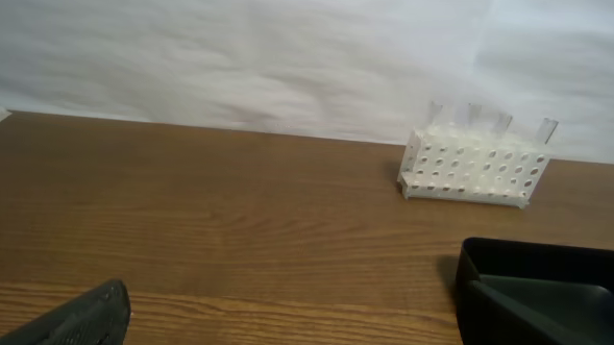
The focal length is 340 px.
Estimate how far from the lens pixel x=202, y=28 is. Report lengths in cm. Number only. 55.3
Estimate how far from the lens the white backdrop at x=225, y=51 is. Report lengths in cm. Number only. 57.0
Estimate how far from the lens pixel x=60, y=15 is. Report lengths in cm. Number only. 54.3
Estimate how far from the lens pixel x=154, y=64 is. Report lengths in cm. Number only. 57.9
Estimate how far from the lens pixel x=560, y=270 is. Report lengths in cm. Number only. 36.0
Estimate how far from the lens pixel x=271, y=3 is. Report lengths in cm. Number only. 53.6
